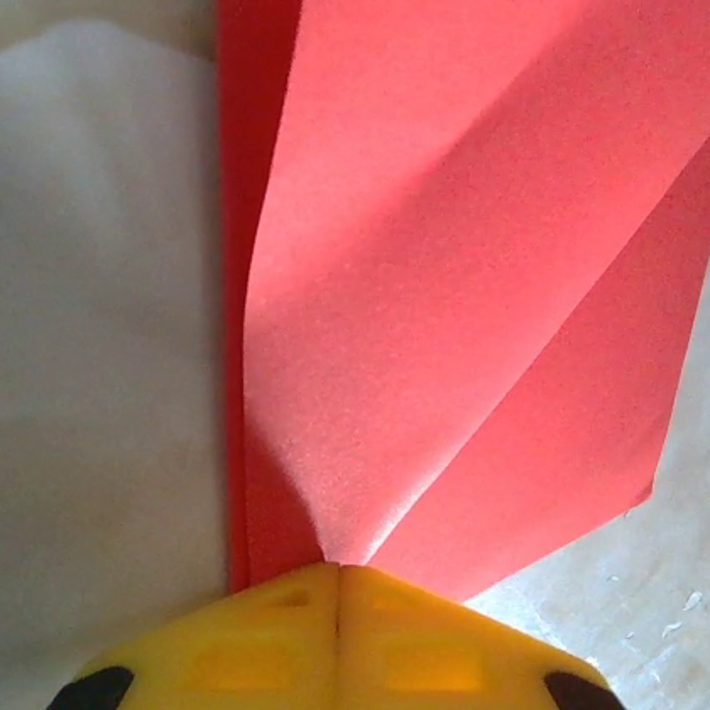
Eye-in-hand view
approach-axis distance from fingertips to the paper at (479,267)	1.1 centimeters.
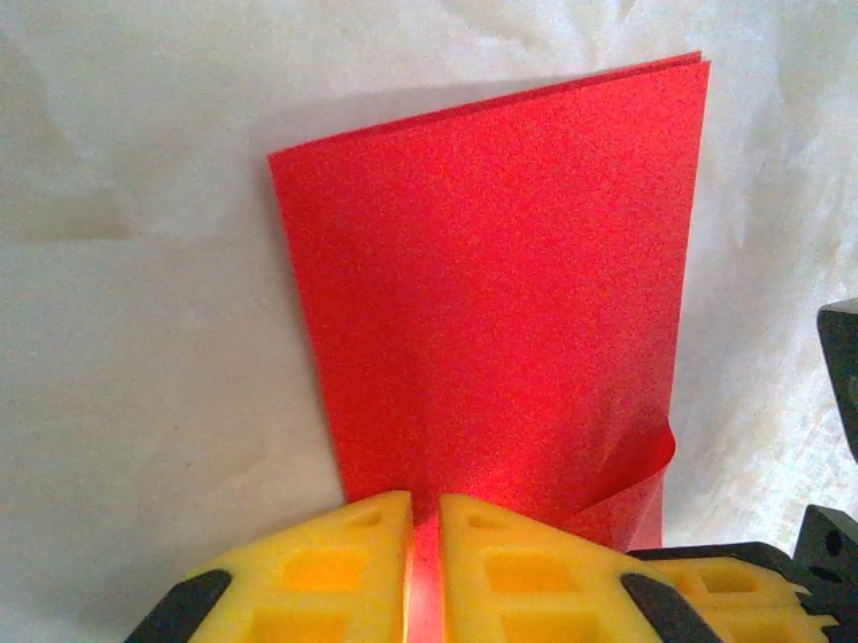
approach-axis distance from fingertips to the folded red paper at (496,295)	1.4 centimeters.
